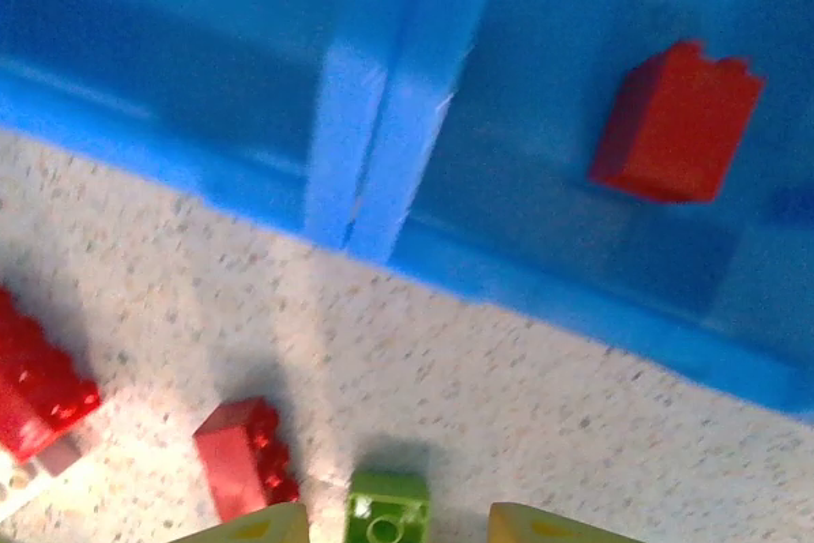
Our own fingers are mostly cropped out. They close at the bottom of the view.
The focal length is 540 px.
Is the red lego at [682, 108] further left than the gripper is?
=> No
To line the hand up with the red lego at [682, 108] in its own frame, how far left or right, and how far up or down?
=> Go 88 millimeters right and 62 millimeters up.
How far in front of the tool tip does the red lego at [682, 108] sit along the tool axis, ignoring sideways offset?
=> About 107 millimeters along the axis.
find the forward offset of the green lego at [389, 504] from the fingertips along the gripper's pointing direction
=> 88 millimeters in the pointing direction.
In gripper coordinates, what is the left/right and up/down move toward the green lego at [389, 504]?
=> It's 2 millimeters left and 79 millimeters down.
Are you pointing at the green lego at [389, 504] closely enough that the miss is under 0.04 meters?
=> No
